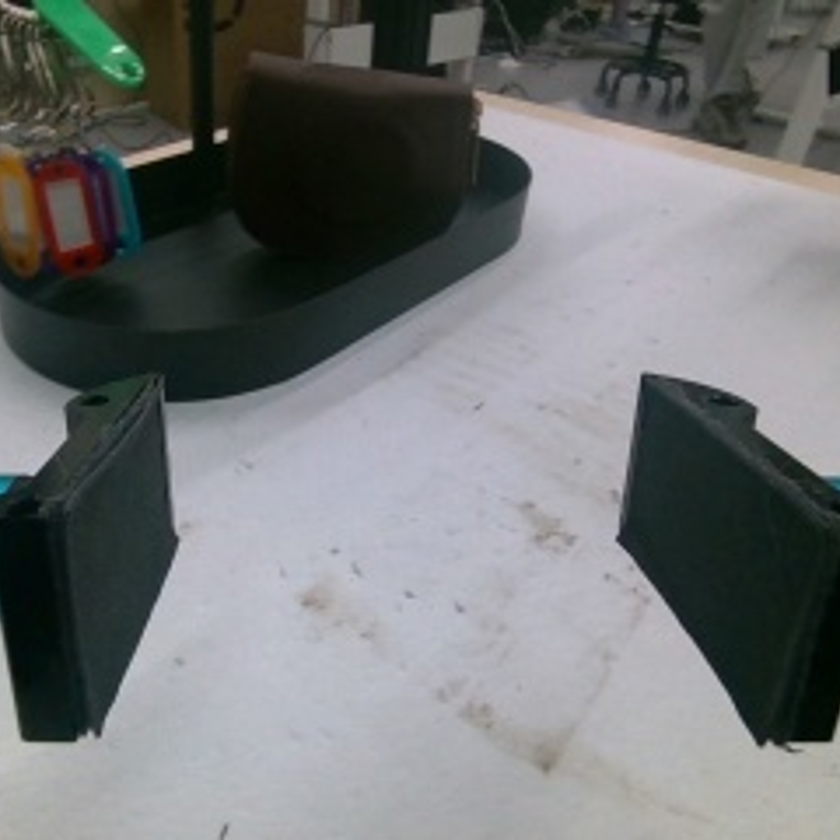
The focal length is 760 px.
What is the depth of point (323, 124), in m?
0.323
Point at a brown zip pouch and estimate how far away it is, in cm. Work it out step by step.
Pixel: (351, 138)
Edge pixels: (230, 147), (472, 181)
Apparent size = sqrt((472 - 230)^2 + (181 - 147)^2) = 244 px
Physical size: about 11.0 cm
Depth = focal length * physical size / apparent size = 760 * 11.0 / 244 = 34.3 cm
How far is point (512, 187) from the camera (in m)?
0.422
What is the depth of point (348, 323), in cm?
30.2
